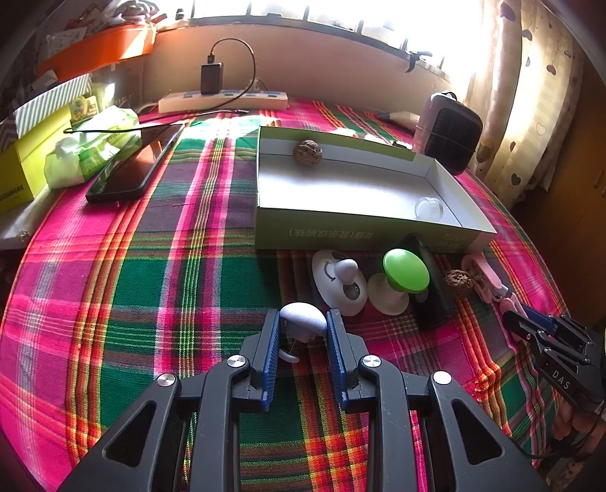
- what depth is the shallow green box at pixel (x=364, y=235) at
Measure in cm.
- Around 15.7 centimeters.
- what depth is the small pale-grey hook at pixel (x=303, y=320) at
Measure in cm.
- Around 10.7 centimeters.
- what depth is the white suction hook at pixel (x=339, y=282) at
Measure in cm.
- Around 12.7 centimeters.
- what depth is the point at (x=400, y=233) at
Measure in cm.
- Around 16.2 centimeters.
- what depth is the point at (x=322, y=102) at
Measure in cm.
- Around 48.5 centimeters.
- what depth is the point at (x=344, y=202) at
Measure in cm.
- Around 21.0 centimeters.
